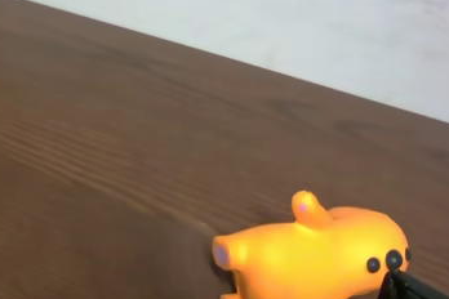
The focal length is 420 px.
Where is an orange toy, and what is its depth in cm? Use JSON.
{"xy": [310, 262], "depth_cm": 24.5}
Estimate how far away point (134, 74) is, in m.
0.537
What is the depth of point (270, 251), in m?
0.244
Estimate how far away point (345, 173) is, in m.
0.433
